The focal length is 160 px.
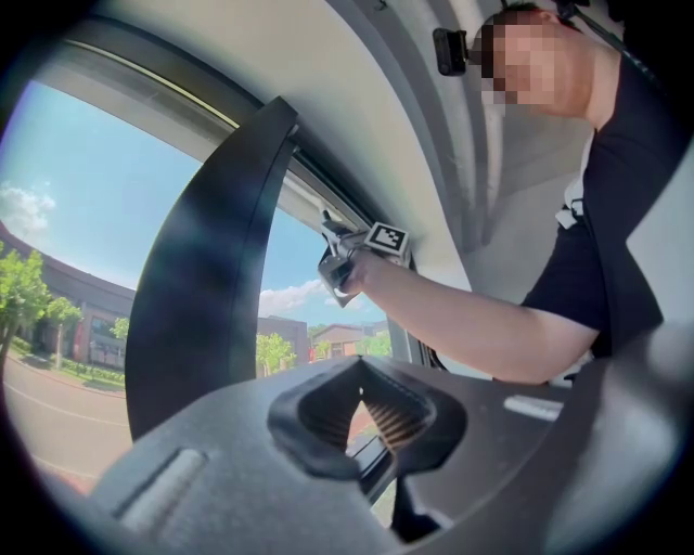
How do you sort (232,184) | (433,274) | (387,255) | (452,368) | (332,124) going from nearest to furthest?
(232,184), (387,255), (332,124), (452,368), (433,274)

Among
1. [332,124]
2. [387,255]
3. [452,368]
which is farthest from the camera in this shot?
[452,368]

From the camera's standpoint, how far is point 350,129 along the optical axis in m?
0.376

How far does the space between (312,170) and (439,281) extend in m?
0.751

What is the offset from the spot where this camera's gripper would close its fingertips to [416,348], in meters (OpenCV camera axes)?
(0.287, 0.295, 0.606)

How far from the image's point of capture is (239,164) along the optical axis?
14.9 cm

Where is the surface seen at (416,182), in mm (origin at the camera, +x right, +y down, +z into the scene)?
(241, -360, 566)

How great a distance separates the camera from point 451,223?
3.717ft

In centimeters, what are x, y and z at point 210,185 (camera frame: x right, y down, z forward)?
(-14.0, -8.7, 11.7)

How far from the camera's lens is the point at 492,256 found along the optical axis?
1310 millimetres

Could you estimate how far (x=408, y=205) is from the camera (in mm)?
681

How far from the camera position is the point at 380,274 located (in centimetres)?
24.0

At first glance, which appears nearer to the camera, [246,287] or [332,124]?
[246,287]

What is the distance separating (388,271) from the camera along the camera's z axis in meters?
0.240

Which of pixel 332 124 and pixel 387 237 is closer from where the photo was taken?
pixel 387 237

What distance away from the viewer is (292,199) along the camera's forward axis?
1.568 ft

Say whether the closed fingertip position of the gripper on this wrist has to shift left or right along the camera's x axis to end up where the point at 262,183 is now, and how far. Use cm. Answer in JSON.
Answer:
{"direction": "left", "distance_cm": 13.2}

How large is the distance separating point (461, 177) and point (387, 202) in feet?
1.697

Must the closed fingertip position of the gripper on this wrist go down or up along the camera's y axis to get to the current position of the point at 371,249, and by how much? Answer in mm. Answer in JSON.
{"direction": "up", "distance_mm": 94}

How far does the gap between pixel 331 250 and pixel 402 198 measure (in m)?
0.490

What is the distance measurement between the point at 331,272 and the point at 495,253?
1.751 meters

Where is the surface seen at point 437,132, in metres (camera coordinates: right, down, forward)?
(0.359, -0.621, 0.533)

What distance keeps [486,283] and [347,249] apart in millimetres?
1629

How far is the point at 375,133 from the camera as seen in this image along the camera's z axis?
15.43 inches

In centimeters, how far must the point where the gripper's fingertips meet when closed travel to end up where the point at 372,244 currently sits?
17.9

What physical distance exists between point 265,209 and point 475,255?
1804mm

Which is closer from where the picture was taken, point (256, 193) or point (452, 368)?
point (256, 193)
